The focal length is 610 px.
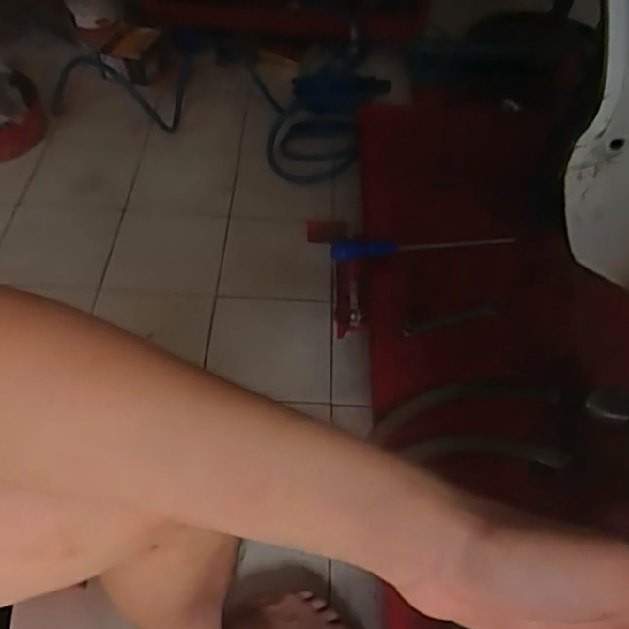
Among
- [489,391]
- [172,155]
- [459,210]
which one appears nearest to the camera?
[489,391]

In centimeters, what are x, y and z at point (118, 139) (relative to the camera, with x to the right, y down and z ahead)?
(-38.5, -34.4, 120.1)

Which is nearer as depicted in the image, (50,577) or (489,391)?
(50,577)

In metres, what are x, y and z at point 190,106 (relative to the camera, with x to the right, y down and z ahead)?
(-0.252, -0.422, 1.240)

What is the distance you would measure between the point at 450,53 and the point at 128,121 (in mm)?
634

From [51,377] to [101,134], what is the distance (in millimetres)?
1065

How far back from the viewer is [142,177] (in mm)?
1166

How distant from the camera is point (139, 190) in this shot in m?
1.158

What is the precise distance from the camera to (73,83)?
4.096 feet

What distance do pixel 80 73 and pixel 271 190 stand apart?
469 mm

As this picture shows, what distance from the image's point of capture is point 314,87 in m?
1.226

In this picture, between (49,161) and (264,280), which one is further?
(49,161)

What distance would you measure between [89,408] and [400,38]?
113.9 cm

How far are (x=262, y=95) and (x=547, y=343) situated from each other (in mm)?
782

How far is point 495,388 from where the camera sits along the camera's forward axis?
0.725 m

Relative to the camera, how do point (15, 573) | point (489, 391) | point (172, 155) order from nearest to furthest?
1. point (15, 573)
2. point (489, 391)
3. point (172, 155)

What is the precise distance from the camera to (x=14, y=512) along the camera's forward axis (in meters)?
0.289

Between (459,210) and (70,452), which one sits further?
(459,210)

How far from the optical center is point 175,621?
0.486 meters

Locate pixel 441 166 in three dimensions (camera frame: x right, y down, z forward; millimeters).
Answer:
(214, -248, 1027)

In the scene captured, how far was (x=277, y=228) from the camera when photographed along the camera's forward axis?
1102 mm

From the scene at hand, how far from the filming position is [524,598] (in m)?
0.212

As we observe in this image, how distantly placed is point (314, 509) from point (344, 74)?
3.670ft
